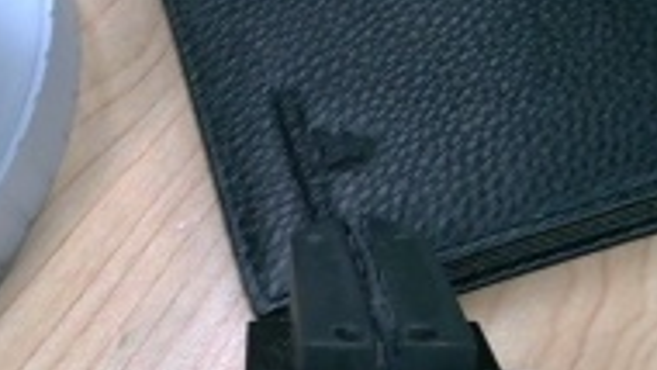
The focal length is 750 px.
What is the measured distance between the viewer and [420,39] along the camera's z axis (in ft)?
0.456

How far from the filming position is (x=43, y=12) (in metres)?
0.148

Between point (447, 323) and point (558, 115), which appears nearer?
point (447, 323)

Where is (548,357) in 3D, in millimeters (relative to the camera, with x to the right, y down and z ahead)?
(37, 30, 129)

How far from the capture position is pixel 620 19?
0.140 metres

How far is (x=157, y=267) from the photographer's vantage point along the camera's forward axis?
0.137 metres

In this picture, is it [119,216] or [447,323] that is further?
[119,216]

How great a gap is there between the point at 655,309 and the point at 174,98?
0.099 m

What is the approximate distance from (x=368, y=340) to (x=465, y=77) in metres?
0.071

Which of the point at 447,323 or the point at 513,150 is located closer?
the point at 447,323

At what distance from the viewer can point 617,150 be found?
0.129 metres

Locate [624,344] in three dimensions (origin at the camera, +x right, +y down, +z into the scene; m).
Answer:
(0.050, 0.027, 0.130)

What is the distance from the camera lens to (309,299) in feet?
0.274

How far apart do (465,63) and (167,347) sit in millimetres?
73

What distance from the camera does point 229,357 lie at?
0.129 meters

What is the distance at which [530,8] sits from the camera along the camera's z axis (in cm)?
14.1

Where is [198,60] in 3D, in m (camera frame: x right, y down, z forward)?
(-0.024, -0.023, 0.139)

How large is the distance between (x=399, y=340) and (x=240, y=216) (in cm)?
5.4

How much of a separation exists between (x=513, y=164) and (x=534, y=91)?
15 millimetres

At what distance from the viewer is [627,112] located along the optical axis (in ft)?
0.433

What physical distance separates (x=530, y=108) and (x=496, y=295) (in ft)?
0.108
